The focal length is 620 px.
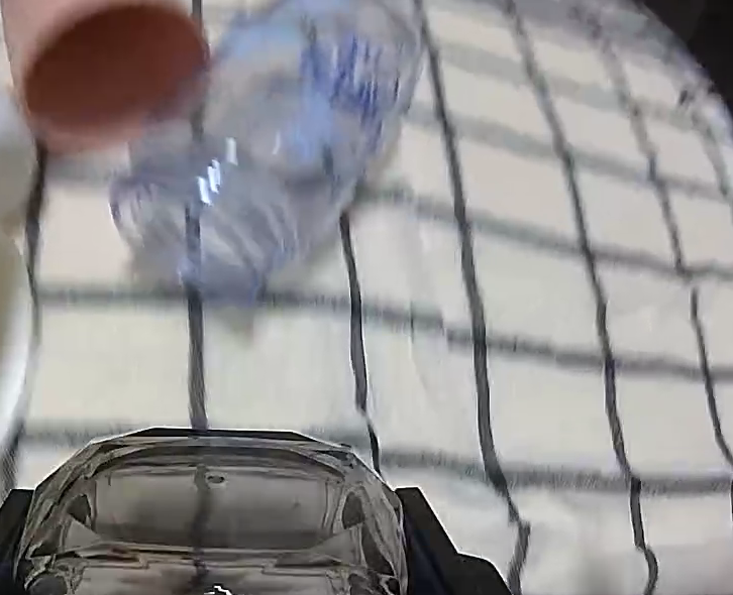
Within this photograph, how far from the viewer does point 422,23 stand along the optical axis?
1.042ft

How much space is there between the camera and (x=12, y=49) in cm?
18.6

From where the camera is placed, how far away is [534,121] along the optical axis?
0.30 m

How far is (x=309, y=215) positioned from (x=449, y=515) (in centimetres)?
10.6

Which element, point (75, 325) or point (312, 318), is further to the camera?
point (312, 318)

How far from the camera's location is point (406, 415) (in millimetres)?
208

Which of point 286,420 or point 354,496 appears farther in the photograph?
point 286,420

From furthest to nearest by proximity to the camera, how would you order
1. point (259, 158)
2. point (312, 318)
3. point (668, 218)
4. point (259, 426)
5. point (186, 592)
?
point (668, 218)
point (312, 318)
point (259, 426)
point (259, 158)
point (186, 592)

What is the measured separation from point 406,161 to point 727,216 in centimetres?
19.5

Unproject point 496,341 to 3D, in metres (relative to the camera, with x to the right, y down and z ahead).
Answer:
(0.050, 0.016, 0.231)

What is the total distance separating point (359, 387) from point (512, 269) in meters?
0.09

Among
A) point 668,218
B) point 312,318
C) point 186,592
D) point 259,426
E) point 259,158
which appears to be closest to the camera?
point 186,592

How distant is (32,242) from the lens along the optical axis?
0.20m

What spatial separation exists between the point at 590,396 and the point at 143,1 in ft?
0.72

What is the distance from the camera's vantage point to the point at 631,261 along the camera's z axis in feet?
0.88

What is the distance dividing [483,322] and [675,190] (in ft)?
0.52

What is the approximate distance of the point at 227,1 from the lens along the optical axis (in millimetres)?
294

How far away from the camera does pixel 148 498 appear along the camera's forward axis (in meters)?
0.09

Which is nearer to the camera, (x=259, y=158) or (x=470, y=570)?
(x=470, y=570)

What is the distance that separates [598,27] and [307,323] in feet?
0.98

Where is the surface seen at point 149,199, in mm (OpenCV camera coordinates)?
(-61, -29, 170)

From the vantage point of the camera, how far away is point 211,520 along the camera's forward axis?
0.296ft

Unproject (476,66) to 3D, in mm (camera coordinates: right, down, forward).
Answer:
(62, -121, 310)
